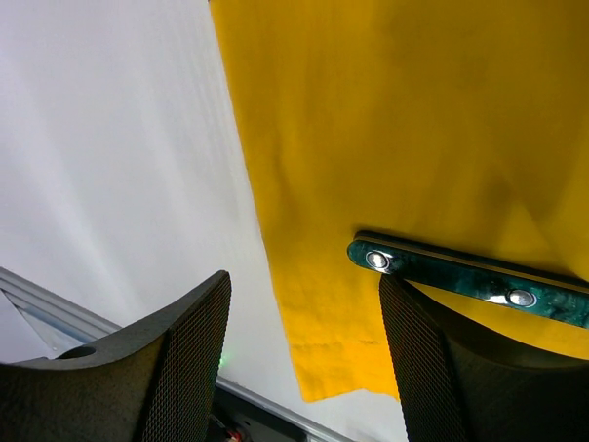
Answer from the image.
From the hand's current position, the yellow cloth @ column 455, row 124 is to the right.
